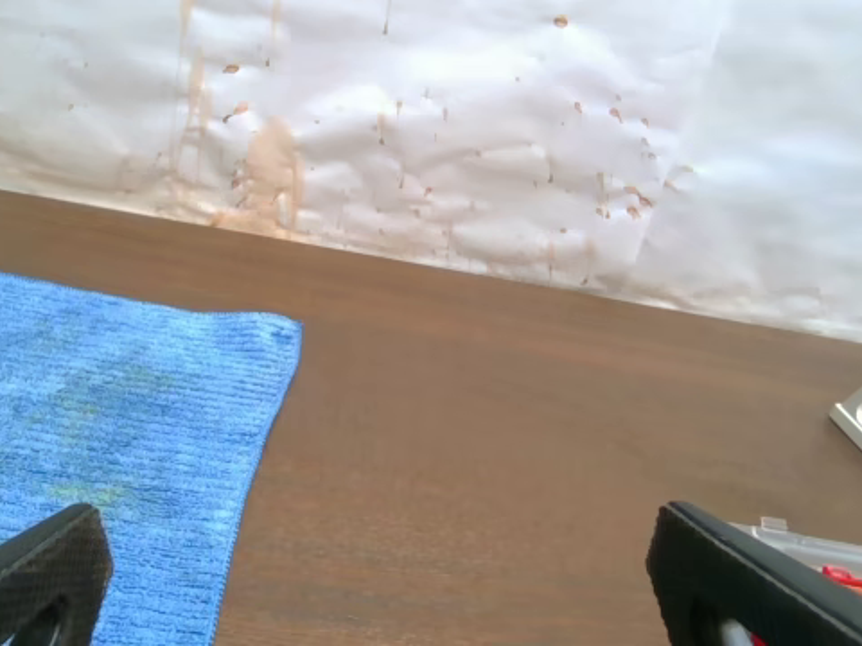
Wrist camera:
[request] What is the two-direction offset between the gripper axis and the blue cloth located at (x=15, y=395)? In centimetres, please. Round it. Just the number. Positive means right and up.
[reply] (-22, -12)
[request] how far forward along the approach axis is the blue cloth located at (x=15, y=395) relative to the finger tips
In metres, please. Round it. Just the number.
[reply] 0.21
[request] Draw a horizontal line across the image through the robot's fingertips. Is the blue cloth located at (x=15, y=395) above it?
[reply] yes
